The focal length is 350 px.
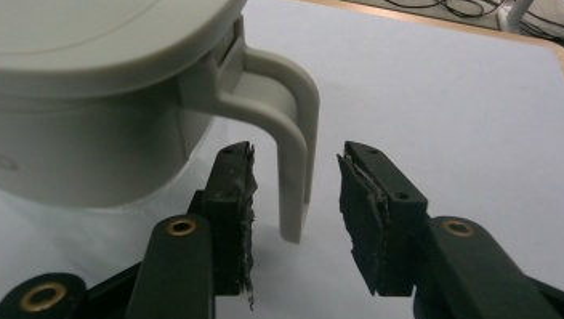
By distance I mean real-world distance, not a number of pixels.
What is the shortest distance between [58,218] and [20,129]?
11.1 cm

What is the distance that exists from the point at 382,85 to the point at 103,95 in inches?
7.90

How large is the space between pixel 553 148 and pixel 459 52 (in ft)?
0.306

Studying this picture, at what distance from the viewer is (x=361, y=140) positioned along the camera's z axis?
0.659 feet

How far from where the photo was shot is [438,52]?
0.257m

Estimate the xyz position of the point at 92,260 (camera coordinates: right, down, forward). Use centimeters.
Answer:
(-8.3, 4.4, 14.9)

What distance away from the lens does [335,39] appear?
0.851 feet

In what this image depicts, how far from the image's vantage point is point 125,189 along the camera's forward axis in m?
0.087

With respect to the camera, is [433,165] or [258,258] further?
[433,165]

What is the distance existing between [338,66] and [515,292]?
0.203m

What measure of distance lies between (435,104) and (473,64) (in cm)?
5.8

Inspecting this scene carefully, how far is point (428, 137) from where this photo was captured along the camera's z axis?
0.206 meters

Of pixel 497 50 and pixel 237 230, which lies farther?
pixel 497 50

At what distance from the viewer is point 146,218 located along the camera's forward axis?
0.534 feet

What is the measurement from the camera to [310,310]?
0.473ft

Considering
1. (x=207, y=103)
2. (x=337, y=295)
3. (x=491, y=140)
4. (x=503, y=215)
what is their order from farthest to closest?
(x=491, y=140) > (x=503, y=215) > (x=337, y=295) > (x=207, y=103)

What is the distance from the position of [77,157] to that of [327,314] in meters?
0.113

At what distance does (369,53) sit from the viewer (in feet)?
0.823

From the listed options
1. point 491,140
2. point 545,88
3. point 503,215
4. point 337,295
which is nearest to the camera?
point 337,295

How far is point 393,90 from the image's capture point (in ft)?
0.750

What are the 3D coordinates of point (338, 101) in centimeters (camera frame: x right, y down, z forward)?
(3.5, -3.6, 21.8)

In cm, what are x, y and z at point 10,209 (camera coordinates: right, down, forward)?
(-13.0, 2.4, 16.0)

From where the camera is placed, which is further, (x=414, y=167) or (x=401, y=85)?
(x=401, y=85)
